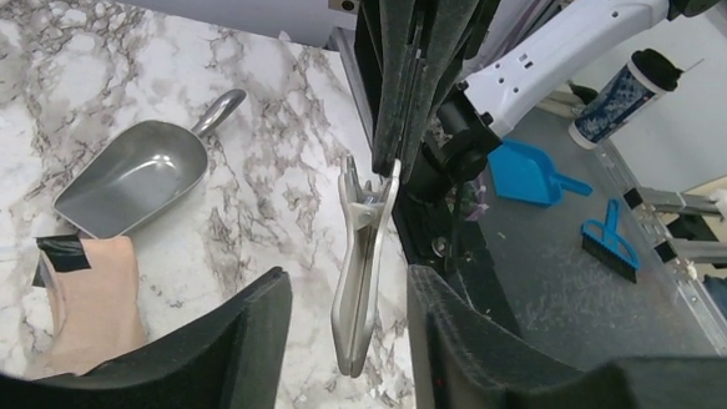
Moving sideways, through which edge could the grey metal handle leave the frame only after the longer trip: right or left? right
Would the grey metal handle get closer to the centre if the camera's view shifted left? yes
